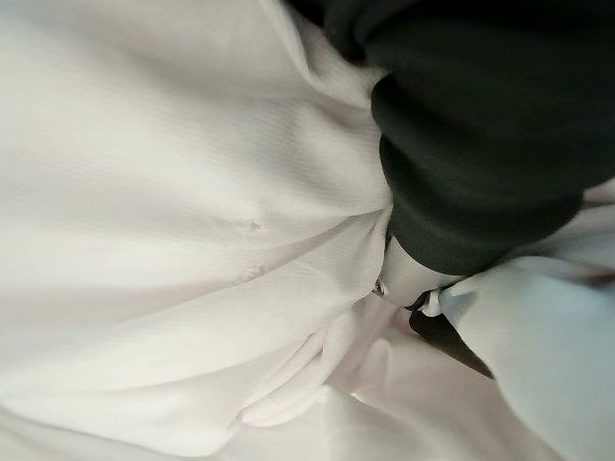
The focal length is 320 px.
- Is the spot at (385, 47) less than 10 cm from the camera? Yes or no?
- Yes.
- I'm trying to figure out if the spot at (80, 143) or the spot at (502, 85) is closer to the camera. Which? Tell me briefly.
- Pretty sure it's the spot at (502, 85).
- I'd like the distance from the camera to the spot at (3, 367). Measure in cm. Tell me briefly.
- Its depth is about 9.3 cm.
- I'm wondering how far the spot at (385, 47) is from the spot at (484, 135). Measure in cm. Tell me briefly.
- Best guess: 2.7 cm.
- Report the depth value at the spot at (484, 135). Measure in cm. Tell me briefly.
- 6.7 cm from the camera.
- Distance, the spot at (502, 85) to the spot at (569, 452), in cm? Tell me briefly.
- I get 8.8 cm.
